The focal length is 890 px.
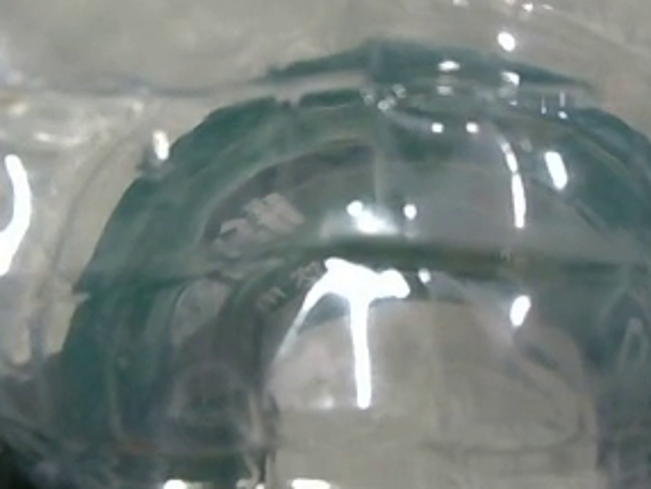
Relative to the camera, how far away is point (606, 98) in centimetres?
22.3

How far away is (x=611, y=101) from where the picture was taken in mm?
223

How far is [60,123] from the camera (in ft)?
0.863

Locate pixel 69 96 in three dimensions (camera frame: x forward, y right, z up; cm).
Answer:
(26.6, -7.2, 4.3)

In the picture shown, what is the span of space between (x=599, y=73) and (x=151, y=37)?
13.2 centimetres

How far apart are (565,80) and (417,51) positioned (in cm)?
4.1

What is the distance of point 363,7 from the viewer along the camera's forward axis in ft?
0.831

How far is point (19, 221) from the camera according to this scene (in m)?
0.256

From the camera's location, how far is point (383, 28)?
0.814 ft

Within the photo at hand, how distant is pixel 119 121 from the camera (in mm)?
258

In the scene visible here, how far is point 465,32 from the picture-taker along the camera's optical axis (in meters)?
0.239

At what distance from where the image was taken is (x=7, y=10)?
28.7 cm

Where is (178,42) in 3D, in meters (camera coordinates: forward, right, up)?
(0.267, -0.042, 0.060)

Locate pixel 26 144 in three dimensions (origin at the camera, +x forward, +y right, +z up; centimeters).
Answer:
(26.4, -8.2, 2.9)
